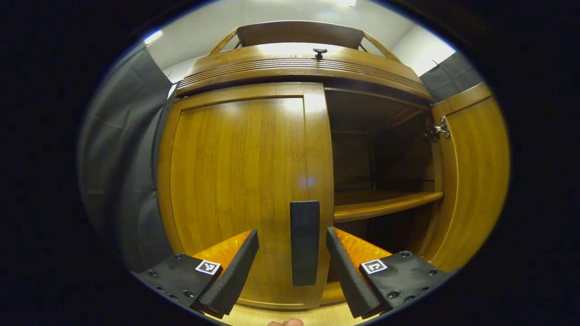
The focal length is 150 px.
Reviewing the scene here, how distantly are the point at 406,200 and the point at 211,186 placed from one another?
33.8 cm

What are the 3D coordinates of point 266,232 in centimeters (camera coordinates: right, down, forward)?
(-3.2, 10.3, 17.4)

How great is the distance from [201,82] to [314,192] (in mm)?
297

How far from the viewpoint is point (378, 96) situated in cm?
20.9

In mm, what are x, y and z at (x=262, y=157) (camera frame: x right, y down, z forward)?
(-35, -11, 186)

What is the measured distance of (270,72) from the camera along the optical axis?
0.639 feet

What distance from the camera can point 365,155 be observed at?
21.53 inches

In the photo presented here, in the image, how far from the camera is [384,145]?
451 millimetres

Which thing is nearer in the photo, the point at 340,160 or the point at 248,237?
the point at 248,237

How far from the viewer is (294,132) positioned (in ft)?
0.621

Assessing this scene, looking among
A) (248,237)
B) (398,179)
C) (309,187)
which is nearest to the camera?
(248,237)

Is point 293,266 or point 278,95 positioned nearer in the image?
point 293,266

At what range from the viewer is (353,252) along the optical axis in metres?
0.086

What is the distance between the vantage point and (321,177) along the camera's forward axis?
7.05 inches

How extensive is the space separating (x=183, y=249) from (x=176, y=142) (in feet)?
0.718

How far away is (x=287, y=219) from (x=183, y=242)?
0.651 ft

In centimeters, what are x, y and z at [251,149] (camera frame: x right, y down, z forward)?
(-5.1, -2.5, 18.7)

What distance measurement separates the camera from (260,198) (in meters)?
0.180

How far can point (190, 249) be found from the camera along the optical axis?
16.7 centimetres

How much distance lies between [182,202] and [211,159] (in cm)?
9.6

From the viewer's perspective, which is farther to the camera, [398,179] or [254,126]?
[398,179]

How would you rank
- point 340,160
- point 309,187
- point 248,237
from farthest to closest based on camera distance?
point 340,160, point 309,187, point 248,237

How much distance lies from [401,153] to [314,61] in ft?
1.246
